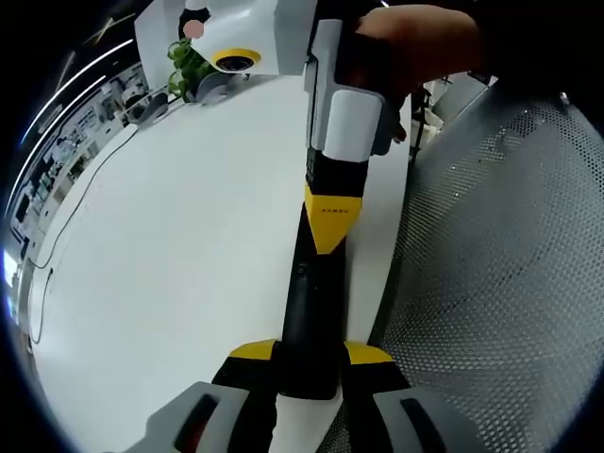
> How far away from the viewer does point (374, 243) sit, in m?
It's about 0.160 m away.
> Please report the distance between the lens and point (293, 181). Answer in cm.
About 19.8 cm from the camera.
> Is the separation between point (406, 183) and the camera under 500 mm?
yep
